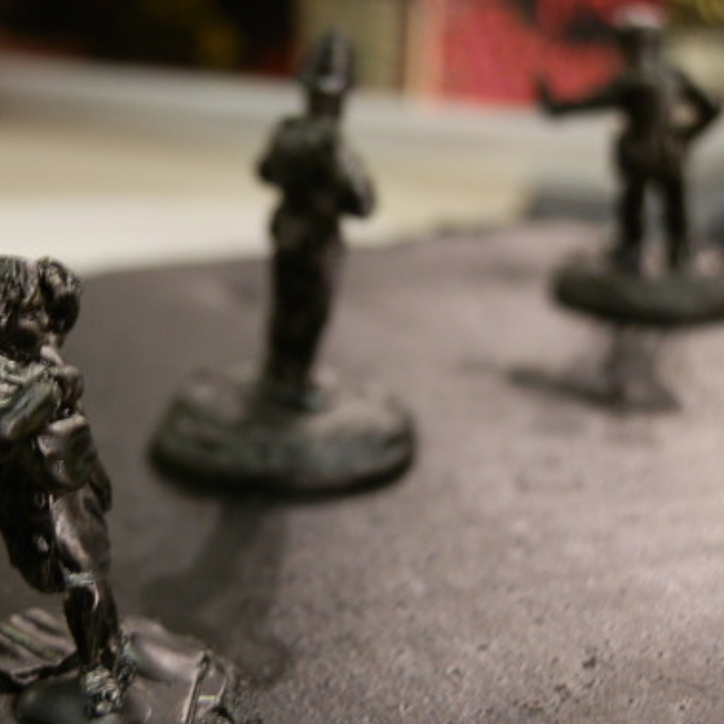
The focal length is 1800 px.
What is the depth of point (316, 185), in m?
0.152
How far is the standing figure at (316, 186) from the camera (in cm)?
16.5
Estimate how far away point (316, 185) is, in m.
0.152
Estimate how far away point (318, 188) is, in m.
0.152
